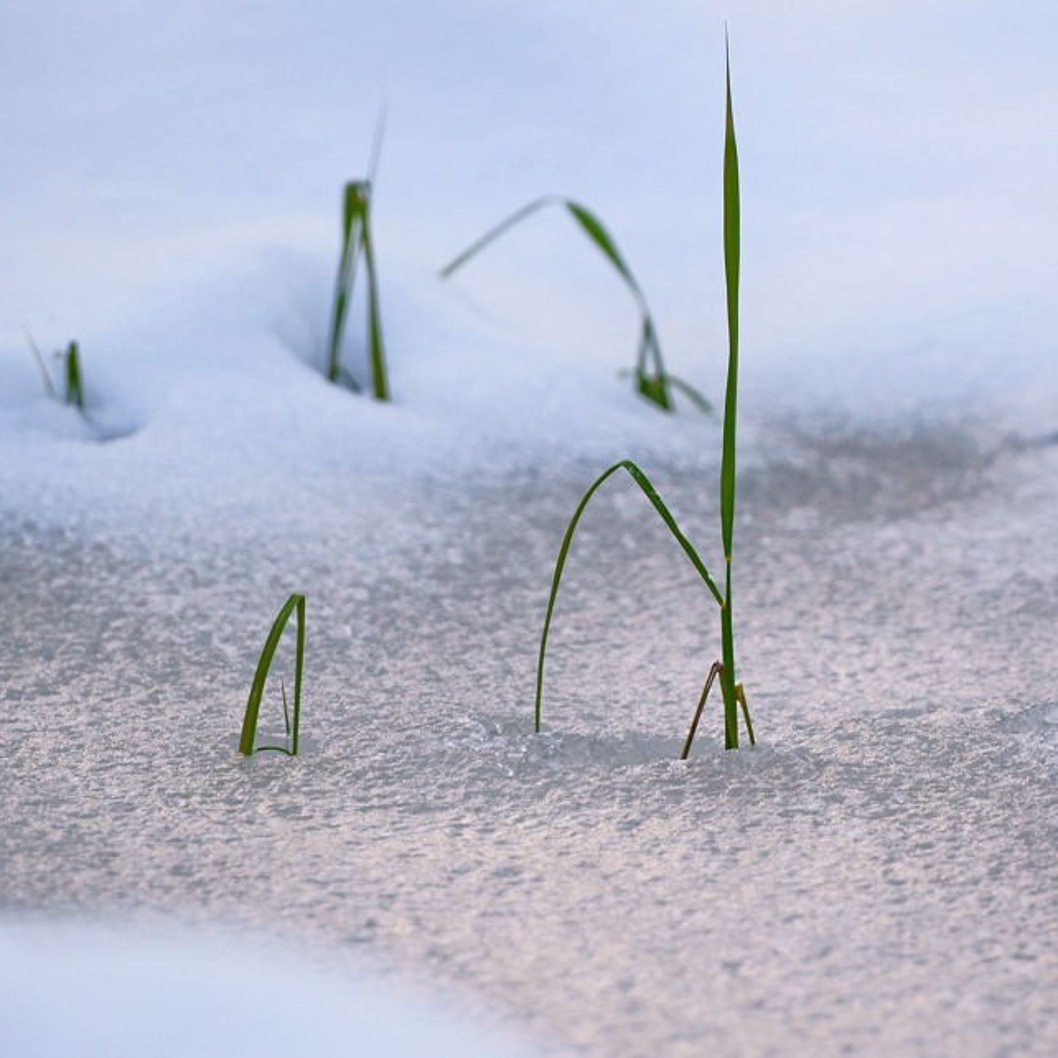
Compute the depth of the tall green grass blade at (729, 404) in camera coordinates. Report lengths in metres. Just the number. 0.534
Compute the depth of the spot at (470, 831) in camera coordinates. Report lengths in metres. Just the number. 0.523
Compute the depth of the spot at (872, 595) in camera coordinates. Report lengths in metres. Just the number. 0.669
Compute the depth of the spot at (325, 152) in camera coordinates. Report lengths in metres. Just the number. 0.960
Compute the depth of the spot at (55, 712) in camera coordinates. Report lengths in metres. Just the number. 0.576
